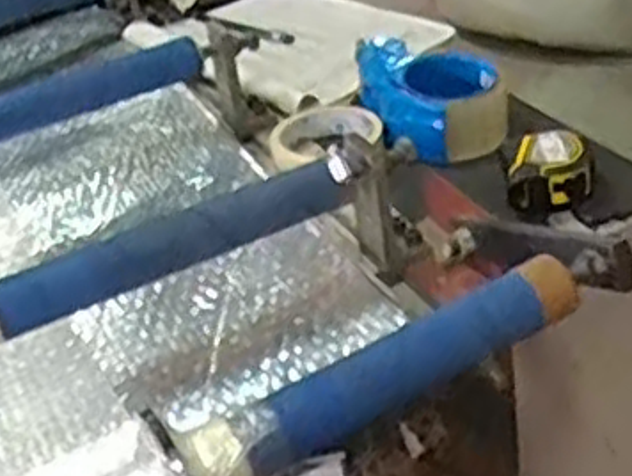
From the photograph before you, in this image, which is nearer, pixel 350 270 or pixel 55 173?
pixel 350 270

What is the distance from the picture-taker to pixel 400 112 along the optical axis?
884 millimetres

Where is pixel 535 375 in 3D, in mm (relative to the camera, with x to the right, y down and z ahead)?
(169, 106, 815)

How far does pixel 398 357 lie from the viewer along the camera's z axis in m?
0.55

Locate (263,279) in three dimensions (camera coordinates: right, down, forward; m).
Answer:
(-0.036, 0.029, 0.754)

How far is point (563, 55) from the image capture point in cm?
266.5

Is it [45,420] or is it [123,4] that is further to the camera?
[123,4]

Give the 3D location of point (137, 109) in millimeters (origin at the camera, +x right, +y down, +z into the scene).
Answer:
(-166, -121, 1012)

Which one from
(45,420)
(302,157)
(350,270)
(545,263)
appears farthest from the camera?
(302,157)

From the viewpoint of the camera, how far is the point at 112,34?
1148 mm

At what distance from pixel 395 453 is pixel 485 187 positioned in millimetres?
212

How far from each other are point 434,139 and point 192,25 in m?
0.38

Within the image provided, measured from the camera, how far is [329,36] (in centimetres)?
110.0

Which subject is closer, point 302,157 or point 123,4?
point 302,157

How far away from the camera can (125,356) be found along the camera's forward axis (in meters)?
0.71

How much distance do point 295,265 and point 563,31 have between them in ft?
6.49

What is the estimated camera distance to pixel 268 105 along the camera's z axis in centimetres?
97.8

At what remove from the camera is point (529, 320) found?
1.817 ft

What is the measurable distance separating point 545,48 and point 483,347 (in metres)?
2.25

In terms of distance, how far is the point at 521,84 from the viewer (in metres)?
2.80

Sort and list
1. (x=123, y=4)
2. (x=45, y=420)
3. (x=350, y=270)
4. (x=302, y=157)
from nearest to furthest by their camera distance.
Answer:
(x=45, y=420) → (x=350, y=270) → (x=302, y=157) → (x=123, y=4)

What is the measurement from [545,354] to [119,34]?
23.25 inches

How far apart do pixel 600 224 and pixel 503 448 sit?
18.0 centimetres
